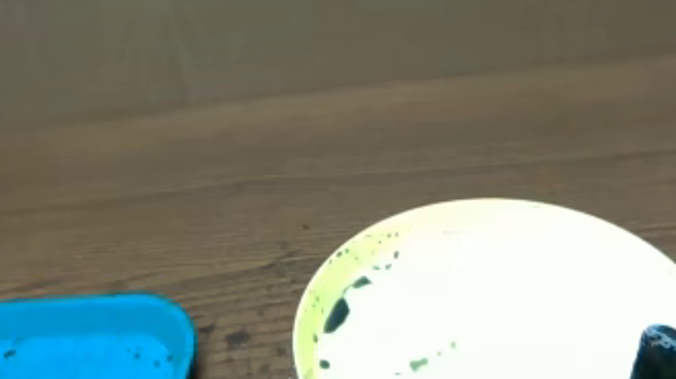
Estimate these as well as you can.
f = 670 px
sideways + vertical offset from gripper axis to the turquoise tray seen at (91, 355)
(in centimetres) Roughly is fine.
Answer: The gripper should go 12 centimetres left and 19 centimetres down.
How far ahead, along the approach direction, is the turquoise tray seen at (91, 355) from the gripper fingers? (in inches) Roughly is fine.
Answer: Around 8 inches to go.
